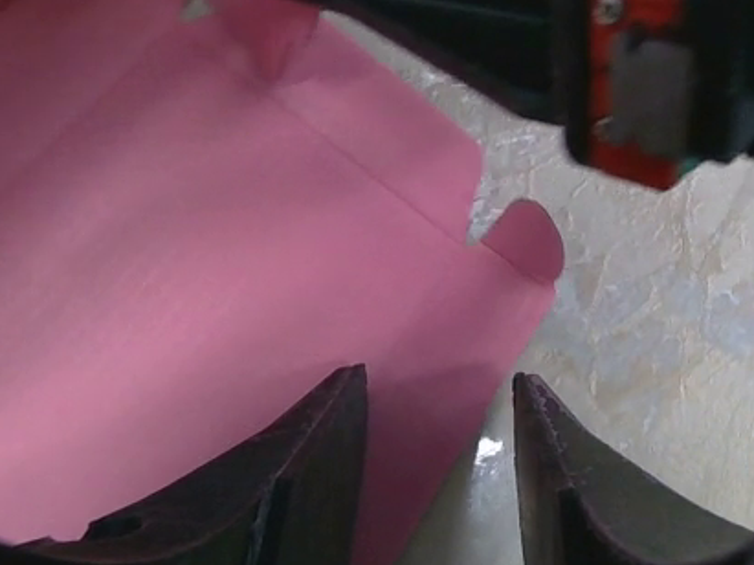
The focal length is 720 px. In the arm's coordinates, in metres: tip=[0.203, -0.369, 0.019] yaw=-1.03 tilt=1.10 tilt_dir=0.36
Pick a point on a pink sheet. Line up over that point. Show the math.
Pink sheet: at (142, 235)
Spot straight below the gripper: (428, 393)
Offset right in the image ≈ -0.059 m
Offset up in the image ≈ 0.030 m
Image right, in the arm's axes = (cos(yaw), sin(yaw)) = (cos(-1.03), sin(-1.03)) = (0.515, -0.857)
Image up, in the arm's axes = (-sin(yaw), cos(yaw)) = (0.857, 0.515)
Move = offset right × image right + offset up × image up = -0.059 × (0.515, -0.857) + 0.030 × (0.857, 0.515) = (-0.005, 0.066) m
Target = tip + move = (0.203, -0.369) + (-0.005, 0.066) = (0.198, -0.303) m
Distance to move = √((-0.005)² + 0.066²) = 0.066 m
Lined up already (within 0.02 m)? 0.066 ≥ 0.02, so no
